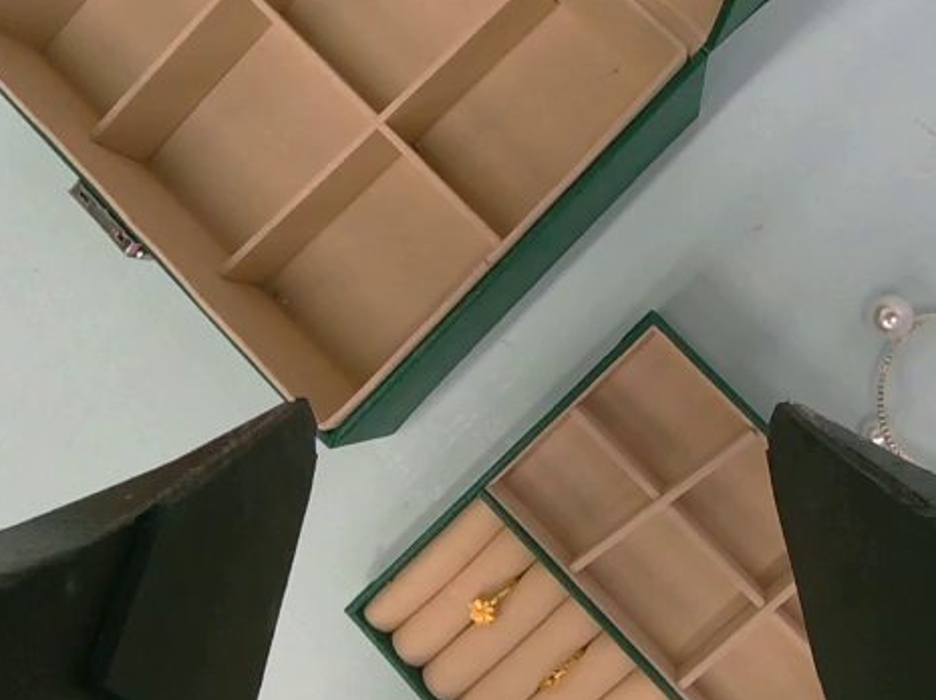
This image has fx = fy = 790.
To centre the pearl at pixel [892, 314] in the frame, would a right or left pan of the camera help?
1) right
2) left
1
Should the camera pan right to bring the pearl to the centre of the shot?
1) no
2) yes
2
